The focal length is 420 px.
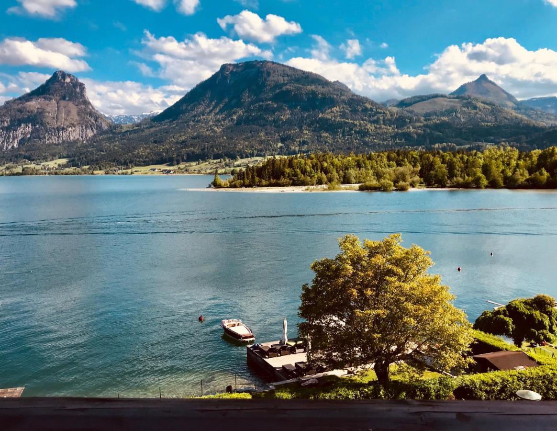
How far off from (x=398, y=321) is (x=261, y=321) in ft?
77.0

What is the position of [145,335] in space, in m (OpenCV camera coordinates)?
(-13.38, 12.04, 42.16)

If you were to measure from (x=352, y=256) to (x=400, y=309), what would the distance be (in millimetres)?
4511

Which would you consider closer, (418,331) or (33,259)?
(418,331)

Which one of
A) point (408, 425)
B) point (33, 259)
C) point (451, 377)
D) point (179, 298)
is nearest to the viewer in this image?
point (408, 425)

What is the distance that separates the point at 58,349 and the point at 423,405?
1702 inches

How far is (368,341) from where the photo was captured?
25797 mm

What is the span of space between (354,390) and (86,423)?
2241cm

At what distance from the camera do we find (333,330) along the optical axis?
27.2 meters

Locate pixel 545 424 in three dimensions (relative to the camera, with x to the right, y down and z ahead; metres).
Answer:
(1.84, 1.44, 2.89)

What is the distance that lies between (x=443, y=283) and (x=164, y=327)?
3798 centimetres

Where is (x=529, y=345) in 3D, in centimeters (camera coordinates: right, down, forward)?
(2210, 1146, 3703)

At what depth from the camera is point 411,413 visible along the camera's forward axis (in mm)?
3033

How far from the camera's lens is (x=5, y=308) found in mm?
49875

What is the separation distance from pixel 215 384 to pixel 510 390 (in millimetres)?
20849

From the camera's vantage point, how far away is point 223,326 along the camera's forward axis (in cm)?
4238

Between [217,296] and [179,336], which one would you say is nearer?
[179,336]

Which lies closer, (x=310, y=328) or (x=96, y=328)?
(x=310, y=328)

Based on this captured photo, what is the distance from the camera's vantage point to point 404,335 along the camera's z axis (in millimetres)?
25672

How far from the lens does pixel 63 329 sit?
1716 inches

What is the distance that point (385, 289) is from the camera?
26.8 meters

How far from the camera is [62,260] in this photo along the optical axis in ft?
244

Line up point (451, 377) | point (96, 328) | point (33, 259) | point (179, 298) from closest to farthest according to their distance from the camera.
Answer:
point (451, 377), point (96, 328), point (179, 298), point (33, 259)
